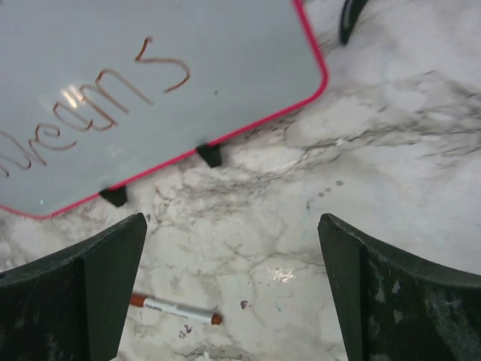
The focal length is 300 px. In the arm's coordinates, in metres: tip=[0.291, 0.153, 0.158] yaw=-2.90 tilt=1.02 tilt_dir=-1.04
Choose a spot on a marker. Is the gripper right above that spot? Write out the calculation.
Marker: pixel (206, 316)
Spot straight below the gripper: (303, 214)
Gap right in the image ≈ -0.110 m
Gap up in the image ≈ -0.110 m
Image right, in the arm's axes = (cos(yaw), sin(yaw)) = (cos(-2.90), sin(-2.90)) = (-0.971, -0.239)
Image up, in the arm's axes = (-sin(yaw), cos(yaw)) = (0.239, -0.971)
Move = gap right × image right + gap up × image up = -0.110 × (-0.971, -0.239) + (-0.110) × (0.239, -0.971) = (0.081, 0.133) m
Goal = tip + move = (0.291, 0.153) + (0.081, 0.133) = (0.372, 0.286) m
Distance to move = √(0.081² + 0.133²) = 0.156 m
Lined up (within 0.02 m)? 0.156 ≥ 0.02, so no
